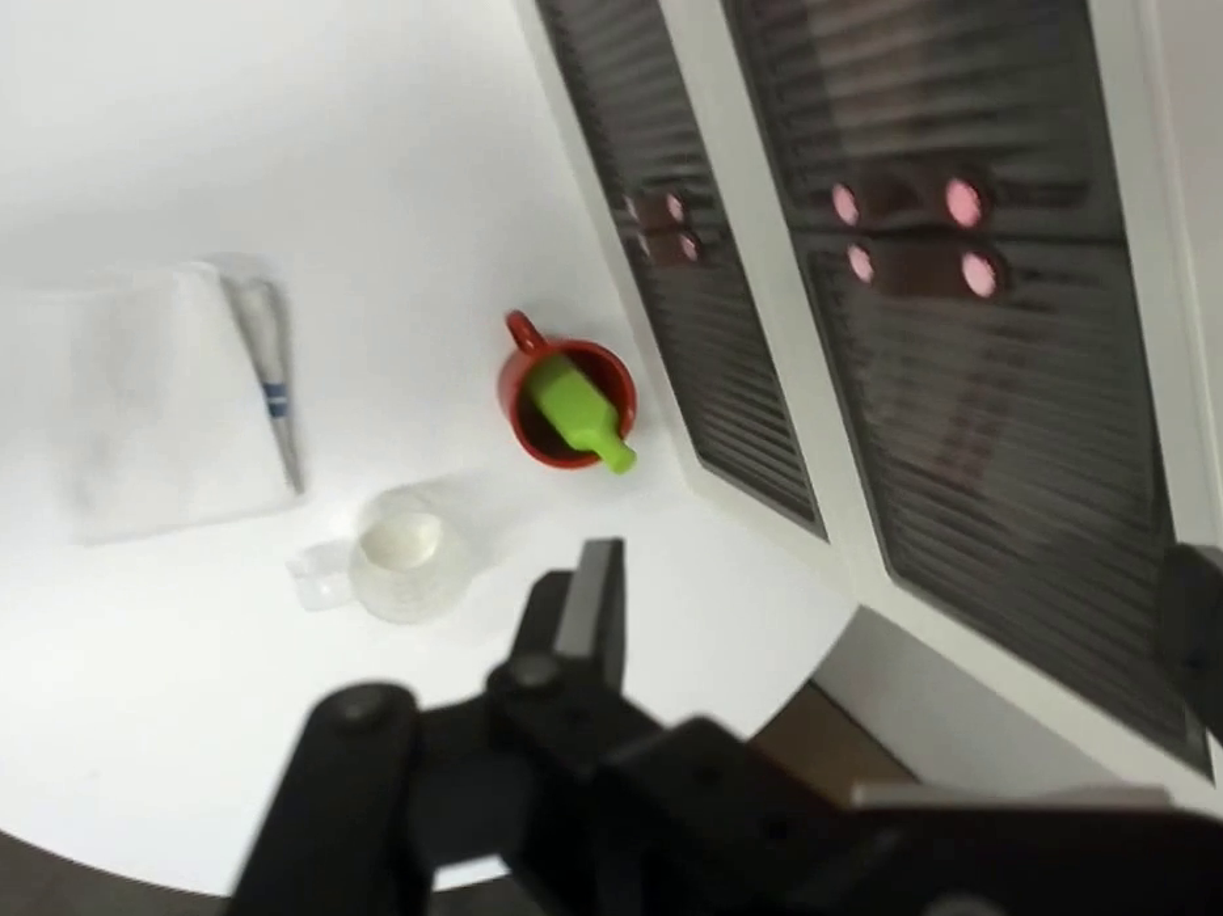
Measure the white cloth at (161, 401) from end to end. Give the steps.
Physical size ≈ 17.9 cm
Opposite edges: (135, 274), (187, 526)
Size in pixels = √((187 - 135)² + (526 - 274)²) = 257 px
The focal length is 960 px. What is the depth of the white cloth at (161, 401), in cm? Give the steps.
Depth = focal length · physical size / size in pixels = 960 · 17.9 / 257 = 66.9 cm
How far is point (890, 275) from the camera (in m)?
0.39
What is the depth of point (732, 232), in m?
0.51
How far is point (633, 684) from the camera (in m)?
0.86
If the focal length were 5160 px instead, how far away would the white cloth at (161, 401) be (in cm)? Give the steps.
Depth = focal length · physical size / size in pixels = 5160 · 17.9 / 257 = 359.4 cm
